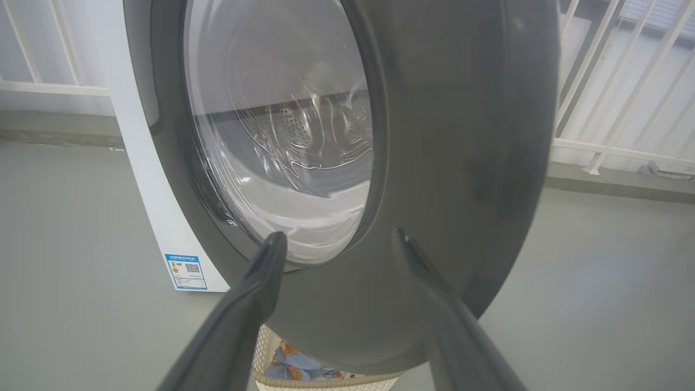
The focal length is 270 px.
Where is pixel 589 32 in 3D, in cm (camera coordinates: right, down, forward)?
(97.7, -63.2, 102.3)

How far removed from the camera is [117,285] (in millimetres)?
591

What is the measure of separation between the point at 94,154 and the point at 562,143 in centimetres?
213.0

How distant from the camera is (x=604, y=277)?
79.1cm

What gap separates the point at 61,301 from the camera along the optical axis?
21.22 inches

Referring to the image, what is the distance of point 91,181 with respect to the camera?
3.031ft

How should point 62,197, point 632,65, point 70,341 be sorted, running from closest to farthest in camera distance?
point 70,341 < point 62,197 < point 632,65

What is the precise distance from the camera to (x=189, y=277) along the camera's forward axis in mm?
558

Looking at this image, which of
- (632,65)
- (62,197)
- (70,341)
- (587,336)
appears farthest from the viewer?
(632,65)

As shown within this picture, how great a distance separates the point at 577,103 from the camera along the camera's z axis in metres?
1.181

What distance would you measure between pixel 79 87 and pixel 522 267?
5.668 ft

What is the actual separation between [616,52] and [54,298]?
1995 millimetres

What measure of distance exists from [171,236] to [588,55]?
1.591 m

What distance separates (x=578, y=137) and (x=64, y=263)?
1965 mm

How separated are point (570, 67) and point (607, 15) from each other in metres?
0.212

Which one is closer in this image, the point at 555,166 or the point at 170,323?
the point at 170,323

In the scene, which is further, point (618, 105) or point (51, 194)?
point (618, 105)

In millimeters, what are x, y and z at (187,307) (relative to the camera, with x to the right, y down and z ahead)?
(-342, 254, 571)

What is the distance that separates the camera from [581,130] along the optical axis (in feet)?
4.077

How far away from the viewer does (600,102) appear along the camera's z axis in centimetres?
116.3

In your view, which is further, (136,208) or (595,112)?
(595,112)

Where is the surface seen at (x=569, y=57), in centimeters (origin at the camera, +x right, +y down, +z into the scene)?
(93.6, -55.2, 108.2)

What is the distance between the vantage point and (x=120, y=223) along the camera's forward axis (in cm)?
76.4
